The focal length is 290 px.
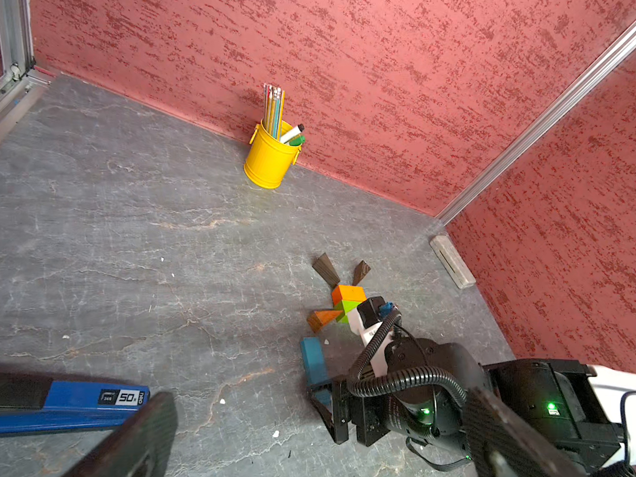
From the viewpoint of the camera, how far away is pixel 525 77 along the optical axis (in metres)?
0.769

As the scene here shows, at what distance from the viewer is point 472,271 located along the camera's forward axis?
99.6cm

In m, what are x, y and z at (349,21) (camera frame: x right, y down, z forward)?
(0.066, -0.420, 0.609)

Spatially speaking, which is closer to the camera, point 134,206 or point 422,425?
point 422,425

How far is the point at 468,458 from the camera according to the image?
255 millimetres

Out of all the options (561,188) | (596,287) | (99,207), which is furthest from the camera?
(561,188)

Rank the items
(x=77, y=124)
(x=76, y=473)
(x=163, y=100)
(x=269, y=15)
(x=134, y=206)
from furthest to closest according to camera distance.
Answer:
(x=163, y=100) > (x=269, y=15) > (x=77, y=124) > (x=134, y=206) > (x=76, y=473)

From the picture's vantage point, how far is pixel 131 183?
50.1 centimetres

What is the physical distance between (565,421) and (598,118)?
88.1 centimetres

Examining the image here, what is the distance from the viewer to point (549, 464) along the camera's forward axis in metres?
0.064

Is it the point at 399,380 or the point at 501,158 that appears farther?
the point at 501,158

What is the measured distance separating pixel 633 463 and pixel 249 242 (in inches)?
20.32

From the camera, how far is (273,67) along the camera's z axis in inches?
25.56

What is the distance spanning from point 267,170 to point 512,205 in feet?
2.528

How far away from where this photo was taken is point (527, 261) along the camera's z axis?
0.853 meters

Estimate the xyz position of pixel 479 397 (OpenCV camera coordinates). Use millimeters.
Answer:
(48, 44, 88)

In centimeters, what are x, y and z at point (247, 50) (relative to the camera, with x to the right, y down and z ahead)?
(-14.7, -36.8, 61.8)

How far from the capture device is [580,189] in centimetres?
77.6

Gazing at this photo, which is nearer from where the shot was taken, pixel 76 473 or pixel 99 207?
pixel 76 473

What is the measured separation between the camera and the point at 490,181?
0.994 metres

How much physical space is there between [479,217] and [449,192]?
12.8 centimetres

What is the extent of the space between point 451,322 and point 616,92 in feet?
2.284

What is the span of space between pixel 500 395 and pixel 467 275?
0.649 metres
